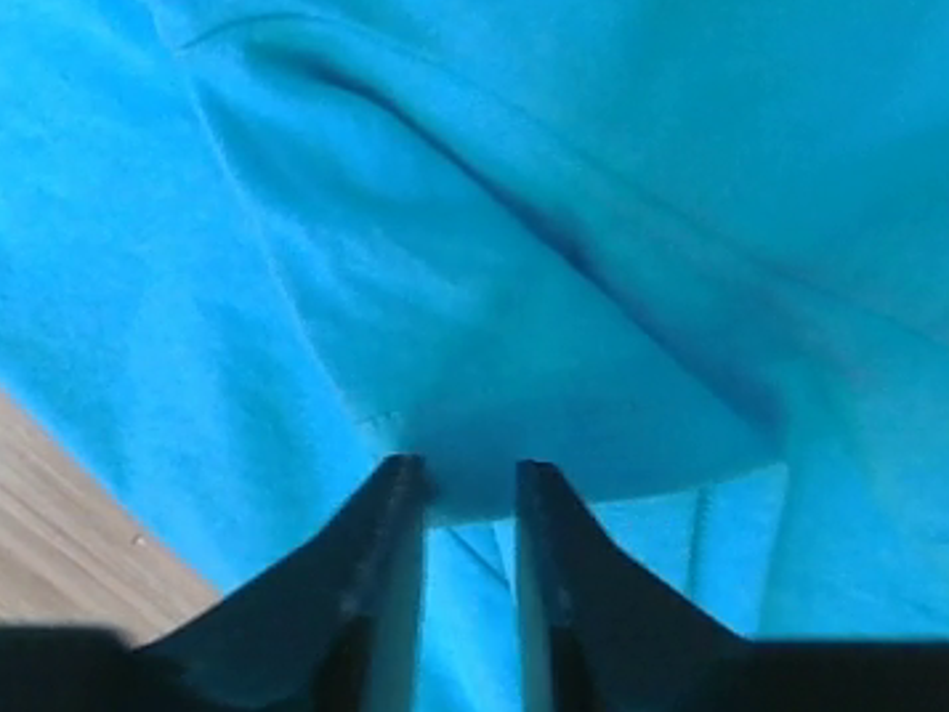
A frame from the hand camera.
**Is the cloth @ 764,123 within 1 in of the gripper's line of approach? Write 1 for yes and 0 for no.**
0

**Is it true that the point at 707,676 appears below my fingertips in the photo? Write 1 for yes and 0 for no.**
1

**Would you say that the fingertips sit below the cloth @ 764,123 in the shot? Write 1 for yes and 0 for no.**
1

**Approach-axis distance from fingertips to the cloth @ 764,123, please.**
1.3 in

